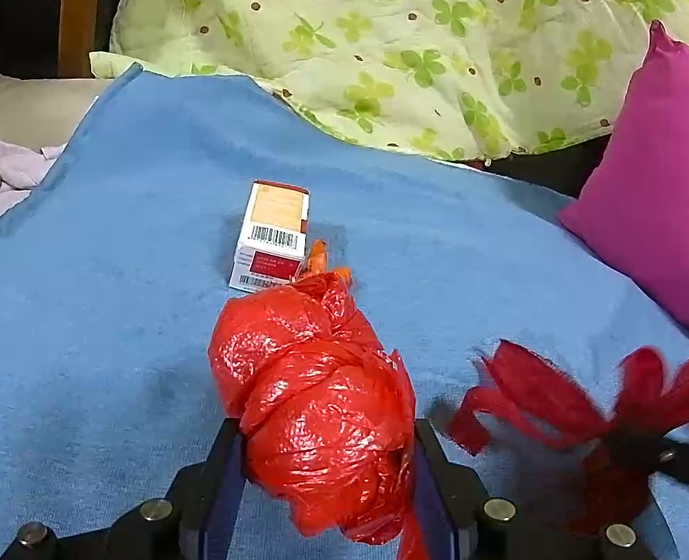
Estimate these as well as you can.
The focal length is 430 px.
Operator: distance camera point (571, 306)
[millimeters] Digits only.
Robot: 376
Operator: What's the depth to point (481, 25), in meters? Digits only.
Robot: 0.813
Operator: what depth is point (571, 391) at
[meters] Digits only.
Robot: 0.238
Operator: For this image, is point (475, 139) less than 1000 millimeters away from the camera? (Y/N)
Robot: Y
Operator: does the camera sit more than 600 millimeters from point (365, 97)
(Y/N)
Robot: Y
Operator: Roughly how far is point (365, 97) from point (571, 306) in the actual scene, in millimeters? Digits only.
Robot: 575
